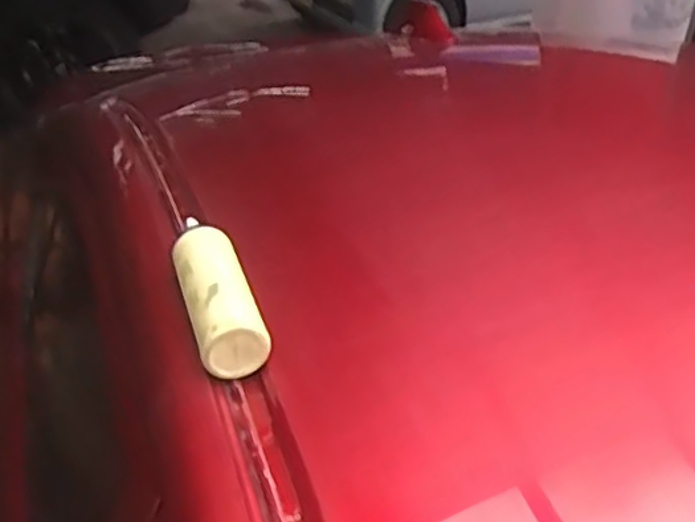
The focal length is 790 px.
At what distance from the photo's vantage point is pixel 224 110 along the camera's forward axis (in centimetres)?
144.3

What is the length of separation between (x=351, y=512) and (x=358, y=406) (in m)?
0.086

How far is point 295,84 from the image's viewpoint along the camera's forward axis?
1439mm

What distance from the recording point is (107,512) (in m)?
2.273

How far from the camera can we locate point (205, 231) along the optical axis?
0.699 metres

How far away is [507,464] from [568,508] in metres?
0.066

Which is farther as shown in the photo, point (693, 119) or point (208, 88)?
point (208, 88)

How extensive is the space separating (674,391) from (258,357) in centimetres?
31.8

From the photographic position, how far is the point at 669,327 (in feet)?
2.056

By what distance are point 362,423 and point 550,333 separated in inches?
6.69

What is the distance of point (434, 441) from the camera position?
0.565m

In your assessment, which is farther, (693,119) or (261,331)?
(693,119)

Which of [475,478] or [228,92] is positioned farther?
[228,92]

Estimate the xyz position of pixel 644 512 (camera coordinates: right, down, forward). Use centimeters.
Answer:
(22.1, 18.7, 58.4)

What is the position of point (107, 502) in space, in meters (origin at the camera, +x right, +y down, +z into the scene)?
(-0.691, 0.696, 2.275)

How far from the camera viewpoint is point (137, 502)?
2.309 m

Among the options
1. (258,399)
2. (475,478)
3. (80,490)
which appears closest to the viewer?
(475,478)

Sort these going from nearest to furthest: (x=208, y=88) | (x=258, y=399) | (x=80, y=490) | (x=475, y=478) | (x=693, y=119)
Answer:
(x=475, y=478)
(x=258, y=399)
(x=693, y=119)
(x=208, y=88)
(x=80, y=490)

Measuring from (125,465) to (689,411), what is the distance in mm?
2030

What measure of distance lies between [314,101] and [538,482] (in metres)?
1.043

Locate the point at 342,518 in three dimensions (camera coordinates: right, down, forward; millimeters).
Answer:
(-4, 170, 520)

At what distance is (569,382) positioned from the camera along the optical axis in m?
0.595

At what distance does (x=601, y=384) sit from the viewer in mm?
592
